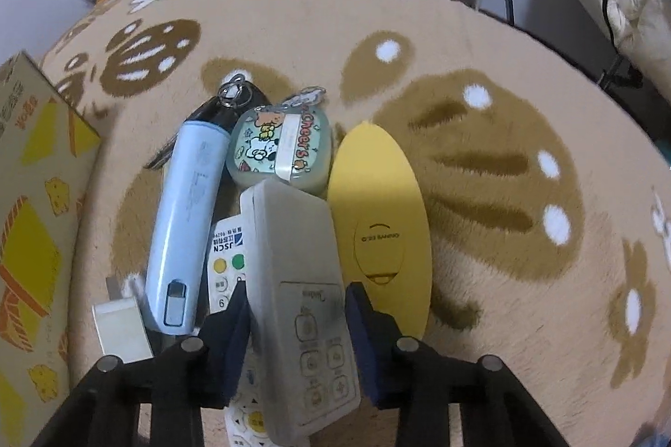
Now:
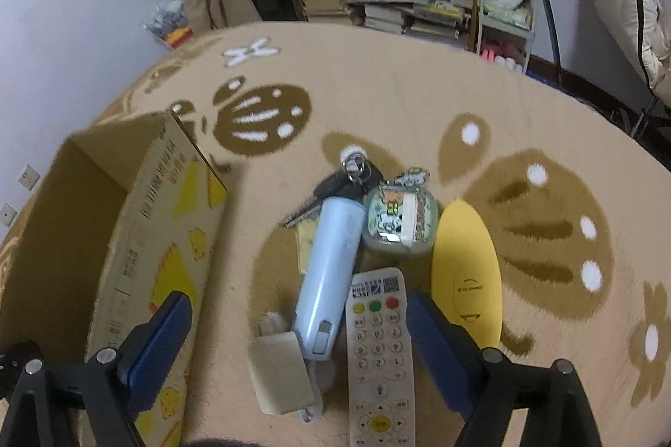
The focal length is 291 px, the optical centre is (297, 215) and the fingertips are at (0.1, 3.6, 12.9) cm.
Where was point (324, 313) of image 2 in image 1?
[173, 271]
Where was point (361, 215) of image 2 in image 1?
[221, 141]
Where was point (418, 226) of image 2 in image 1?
[299, 151]
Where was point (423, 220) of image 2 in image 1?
[307, 144]
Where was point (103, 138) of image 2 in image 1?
out of view
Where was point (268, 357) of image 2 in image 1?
[105, 329]
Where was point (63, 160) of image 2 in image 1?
out of view
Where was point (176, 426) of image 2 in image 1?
[57, 410]
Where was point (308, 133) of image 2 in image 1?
[188, 63]
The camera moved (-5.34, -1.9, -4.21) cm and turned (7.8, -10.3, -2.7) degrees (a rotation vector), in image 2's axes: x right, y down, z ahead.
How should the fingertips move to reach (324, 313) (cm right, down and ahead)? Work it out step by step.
Same point in image 1: (173, 271)
Lens distortion: too large to triangulate
Depth ~ 17.1 cm
Right of the camera ~ 1.6 cm
Down from the camera ~ 6.0 cm
Offset = (right, down, depth) - fingertips = (1.6, 6.0, 17.1) - (0.1, 3.6, 12.9) = (1.5, 2.4, 4.2) cm
If I closed now, would that point be between the fingertips? no
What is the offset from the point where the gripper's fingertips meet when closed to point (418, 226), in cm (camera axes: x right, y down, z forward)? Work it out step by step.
Same point in image 1: (299, 151)
Lens distortion: too large to triangulate
Depth ~ 18.3 cm
Right of the camera ~ 8.1 cm
Down from the camera ~ 0.7 cm
Offset = (right, down, depth) - fingertips = (8.1, 0.7, 18.3) - (0.1, 3.6, 12.9) = (8.0, -2.9, 5.4) cm
If I closed now, would that point be between the fingertips? no
